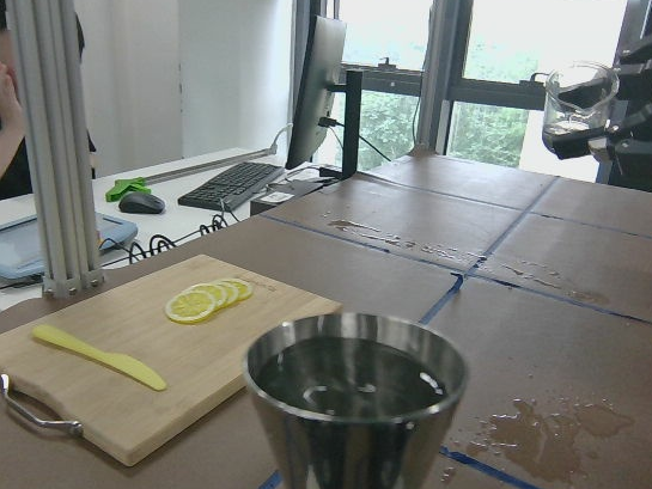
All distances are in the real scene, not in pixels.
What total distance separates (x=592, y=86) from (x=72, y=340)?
513mm

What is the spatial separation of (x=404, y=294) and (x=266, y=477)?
382mm

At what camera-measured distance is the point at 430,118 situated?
160.3 centimetres

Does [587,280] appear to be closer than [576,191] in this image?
Yes

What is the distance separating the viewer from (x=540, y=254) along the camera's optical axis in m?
0.95

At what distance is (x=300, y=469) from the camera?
0.17 metres

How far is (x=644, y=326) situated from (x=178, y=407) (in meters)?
0.59

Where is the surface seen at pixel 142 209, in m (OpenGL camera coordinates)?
(-0.426, 0.081, -1.282)

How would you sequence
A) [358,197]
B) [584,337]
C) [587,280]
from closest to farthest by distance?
[584,337], [587,280], [358,197]

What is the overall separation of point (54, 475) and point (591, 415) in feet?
1.59

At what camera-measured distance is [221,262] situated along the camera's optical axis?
775 millimetres

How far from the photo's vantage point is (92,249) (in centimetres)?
68.3

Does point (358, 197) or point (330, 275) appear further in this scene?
point (358, 197)

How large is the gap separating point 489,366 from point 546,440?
0.12m

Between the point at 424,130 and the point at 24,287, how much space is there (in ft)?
3.70

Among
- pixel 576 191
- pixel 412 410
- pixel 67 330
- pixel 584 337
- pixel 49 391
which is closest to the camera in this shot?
pixel 412 410

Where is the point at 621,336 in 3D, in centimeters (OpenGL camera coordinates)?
(36.6, -11.4, -70.0)

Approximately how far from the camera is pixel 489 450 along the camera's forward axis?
490 mm

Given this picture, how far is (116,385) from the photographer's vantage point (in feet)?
1.63

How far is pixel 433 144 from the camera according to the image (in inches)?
65.72

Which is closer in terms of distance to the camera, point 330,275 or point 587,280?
point 330,275

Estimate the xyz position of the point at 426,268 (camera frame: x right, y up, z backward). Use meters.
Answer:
(0.153, -0.037, -0.855)

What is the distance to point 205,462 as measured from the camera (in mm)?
445
